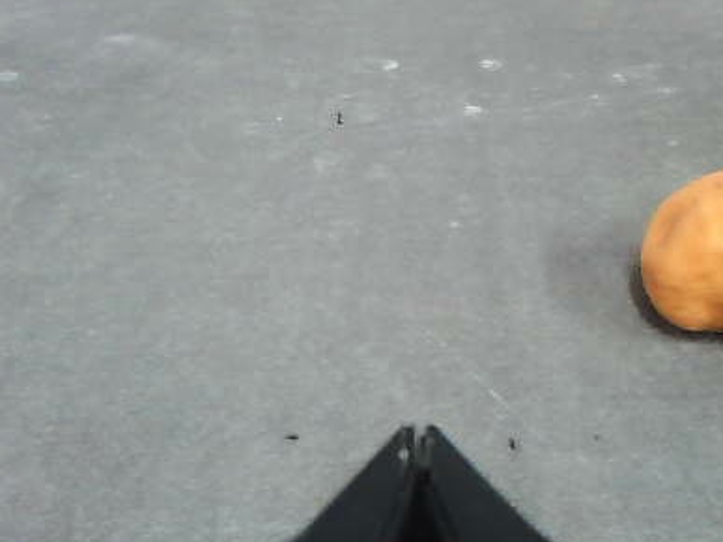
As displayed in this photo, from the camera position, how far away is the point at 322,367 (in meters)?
0.312

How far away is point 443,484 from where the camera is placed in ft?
0.352

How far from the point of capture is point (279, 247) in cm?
37.8

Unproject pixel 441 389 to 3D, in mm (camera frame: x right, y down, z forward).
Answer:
(28, 42, 299)

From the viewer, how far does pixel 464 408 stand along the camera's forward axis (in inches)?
11.42

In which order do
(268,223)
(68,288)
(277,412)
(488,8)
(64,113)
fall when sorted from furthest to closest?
(488,8) → (64,113) → (268,223) → (68,288) → (277,412)

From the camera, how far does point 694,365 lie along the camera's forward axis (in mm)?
303

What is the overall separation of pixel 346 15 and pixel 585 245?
32.8 centimetres

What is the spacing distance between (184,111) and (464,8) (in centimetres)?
24.5

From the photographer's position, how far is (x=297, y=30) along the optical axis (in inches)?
23.81

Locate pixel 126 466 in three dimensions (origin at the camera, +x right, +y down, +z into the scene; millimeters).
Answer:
(-75, 63, 277)

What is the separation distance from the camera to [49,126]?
0.489 meters

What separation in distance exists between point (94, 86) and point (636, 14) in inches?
14.85

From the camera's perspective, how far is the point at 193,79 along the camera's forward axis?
1.762 feet

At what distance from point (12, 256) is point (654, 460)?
279mm

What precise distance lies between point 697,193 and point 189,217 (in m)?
0.226

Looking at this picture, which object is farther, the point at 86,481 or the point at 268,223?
the point at 268,223

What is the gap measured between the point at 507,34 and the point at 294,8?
0.165 meters

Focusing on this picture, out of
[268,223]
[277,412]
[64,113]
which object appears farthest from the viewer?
[64,113]

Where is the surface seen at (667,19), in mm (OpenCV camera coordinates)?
(218, -179, 596)

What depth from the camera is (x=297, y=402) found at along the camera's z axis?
0.975 feet

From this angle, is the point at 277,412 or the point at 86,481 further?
the point at 277,412
